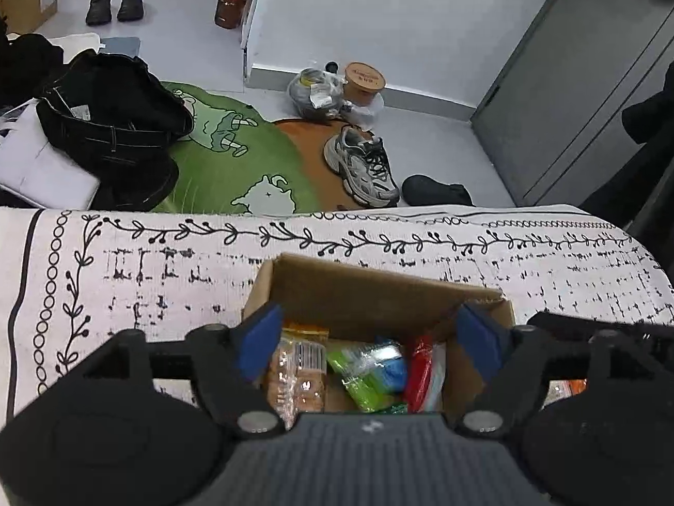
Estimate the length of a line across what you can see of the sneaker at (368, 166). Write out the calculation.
Real size: about 13.8 cm
Endpoints: (343, 184), (385, 155)
Apparent size = sqrt((385 - 343)^2 + (184 - 155)^2) = 51 px
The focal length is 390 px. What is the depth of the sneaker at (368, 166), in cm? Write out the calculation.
Distance = focal length * real size / apparent size = 390 * 13.8 / 51 = 105.5 cm
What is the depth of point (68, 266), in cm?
22.8
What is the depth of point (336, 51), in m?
1.219
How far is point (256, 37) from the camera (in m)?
1.113
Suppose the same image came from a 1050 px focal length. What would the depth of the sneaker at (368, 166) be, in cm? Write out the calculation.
Distance = focal length * real size / apparent size = 1050 * 13.8 / 51 = 284.1 cm
